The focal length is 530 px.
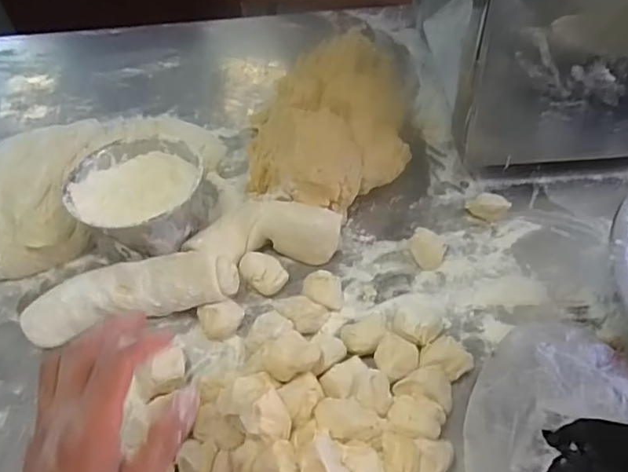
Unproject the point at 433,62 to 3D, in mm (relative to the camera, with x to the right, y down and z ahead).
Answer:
(191, -277, 847)

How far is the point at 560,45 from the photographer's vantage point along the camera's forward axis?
21.90 inches

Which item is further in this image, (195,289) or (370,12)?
(370,12)

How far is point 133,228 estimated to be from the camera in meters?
0.56

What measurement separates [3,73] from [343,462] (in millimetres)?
941

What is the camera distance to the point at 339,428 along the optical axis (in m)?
0.43

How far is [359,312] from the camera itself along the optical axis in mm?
567

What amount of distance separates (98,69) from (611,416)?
94.6cm

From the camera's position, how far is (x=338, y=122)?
645mm

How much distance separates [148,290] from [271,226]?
152 mm

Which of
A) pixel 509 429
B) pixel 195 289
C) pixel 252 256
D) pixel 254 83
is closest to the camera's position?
pixel 509 429

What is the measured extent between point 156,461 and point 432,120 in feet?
2.04

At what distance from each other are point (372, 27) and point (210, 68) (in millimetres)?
317

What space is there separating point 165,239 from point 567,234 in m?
0.47

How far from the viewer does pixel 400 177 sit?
27.79 inches

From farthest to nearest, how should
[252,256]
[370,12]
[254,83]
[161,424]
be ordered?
1. [370,12]
2. [254,83]
3. [252,256]
4. [161,424]

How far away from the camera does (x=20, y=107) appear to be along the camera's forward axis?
88.5cm

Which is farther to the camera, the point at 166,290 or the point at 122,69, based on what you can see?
the point at 122,69

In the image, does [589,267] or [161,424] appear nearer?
[161,424]

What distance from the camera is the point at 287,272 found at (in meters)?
0.60

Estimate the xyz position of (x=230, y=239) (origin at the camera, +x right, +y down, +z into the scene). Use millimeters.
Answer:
(-95, 4, 600)

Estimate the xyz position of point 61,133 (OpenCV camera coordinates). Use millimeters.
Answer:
(-344, -140, 722)

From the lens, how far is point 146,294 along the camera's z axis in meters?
0.55
